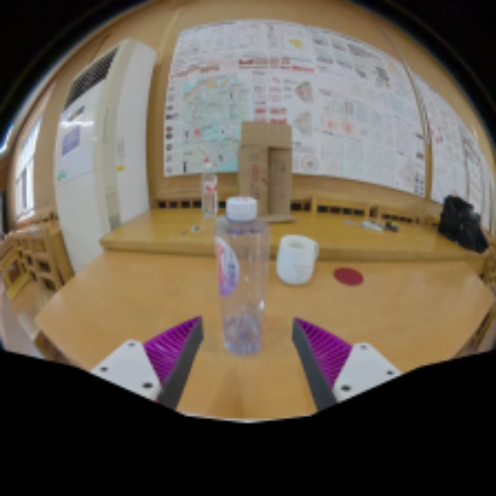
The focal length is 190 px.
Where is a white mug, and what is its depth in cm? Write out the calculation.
Location: (297, 255)
Edge pixels: (277, 260), (315, 260)
Apparent size = 315 - 277 = 38 px
Physical size ≈ 8.8 cm
Depth = focal length * physical size / apparent size = 190 * 8.8 / 38 = 44.0 cm
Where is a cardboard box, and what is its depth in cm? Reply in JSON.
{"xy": [266, 151], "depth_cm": 69.3}
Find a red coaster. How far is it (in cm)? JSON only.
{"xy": [346, 275], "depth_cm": 48.1}
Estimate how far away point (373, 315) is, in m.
0.334
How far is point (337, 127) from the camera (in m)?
0.784
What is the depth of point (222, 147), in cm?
88.6
